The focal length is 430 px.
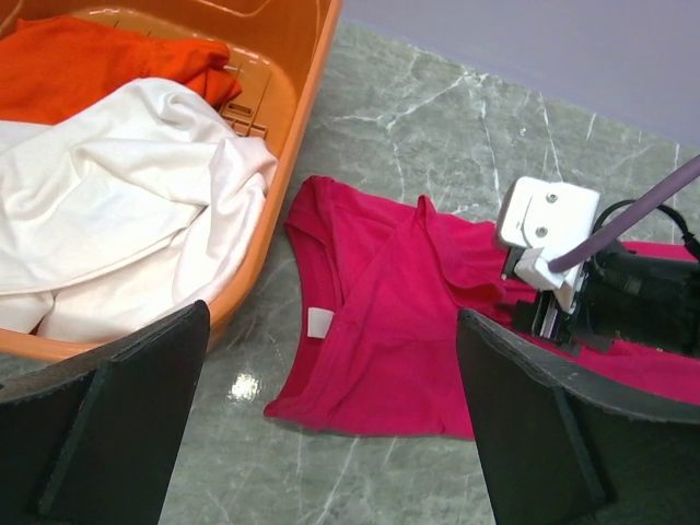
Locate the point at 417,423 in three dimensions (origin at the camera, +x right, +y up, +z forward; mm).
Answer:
(59, -136, 366)

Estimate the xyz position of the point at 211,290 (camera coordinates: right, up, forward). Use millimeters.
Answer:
(-73, -13, 229)

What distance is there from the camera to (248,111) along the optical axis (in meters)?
0.434

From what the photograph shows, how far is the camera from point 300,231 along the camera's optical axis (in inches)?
15.99

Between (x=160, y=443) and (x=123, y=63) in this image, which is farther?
(x=123, y=63)

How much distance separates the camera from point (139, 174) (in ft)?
1.006

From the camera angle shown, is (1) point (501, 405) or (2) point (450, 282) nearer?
(1) point (501, 405)

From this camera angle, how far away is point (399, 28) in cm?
56.6

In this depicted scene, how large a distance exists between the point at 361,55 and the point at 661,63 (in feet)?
1.280

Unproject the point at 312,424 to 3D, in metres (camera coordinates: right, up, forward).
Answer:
(-0.028, -0.124, 0.333)

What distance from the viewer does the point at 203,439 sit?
1.072 ft

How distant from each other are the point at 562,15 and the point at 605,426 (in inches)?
23.82

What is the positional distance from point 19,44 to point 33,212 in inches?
7.49

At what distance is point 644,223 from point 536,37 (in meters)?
0.281

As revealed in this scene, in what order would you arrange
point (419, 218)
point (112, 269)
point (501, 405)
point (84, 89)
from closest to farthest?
point (501, 405) < point (112, 269) < point (84, 89) < point (419, 218)

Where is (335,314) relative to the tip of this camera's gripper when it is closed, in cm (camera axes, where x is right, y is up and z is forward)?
(-0.5, -2.5, 22.0)

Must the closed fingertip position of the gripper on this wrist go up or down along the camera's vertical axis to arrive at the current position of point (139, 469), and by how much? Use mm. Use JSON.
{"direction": "down", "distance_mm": 32}

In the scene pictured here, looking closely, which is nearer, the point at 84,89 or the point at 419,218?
the point at 84,89

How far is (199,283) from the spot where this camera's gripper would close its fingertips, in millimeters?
159

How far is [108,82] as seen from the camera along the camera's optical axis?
366 mm

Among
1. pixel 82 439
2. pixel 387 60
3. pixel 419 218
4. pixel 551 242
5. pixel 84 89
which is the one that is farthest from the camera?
pixel 387 60

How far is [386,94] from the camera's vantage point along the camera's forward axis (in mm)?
525

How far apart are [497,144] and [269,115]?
0.948 feet

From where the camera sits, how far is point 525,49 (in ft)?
1.847

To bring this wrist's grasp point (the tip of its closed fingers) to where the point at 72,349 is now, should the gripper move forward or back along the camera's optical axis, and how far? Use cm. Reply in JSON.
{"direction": "forward", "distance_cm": 3.0}

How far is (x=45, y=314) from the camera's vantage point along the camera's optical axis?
269 millimetres

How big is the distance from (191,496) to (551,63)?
0.646m
